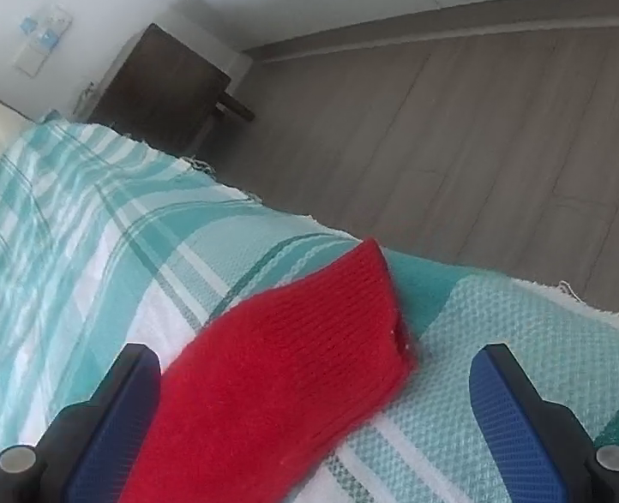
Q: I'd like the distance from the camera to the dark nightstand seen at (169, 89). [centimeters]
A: ~155.0 cm
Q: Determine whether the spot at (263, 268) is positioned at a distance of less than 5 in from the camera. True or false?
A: False
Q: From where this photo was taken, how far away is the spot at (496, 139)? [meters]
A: ~0.875 m
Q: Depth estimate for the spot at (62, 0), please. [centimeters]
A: ~161.3 cm
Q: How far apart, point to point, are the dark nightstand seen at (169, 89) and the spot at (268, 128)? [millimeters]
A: ~339 mm
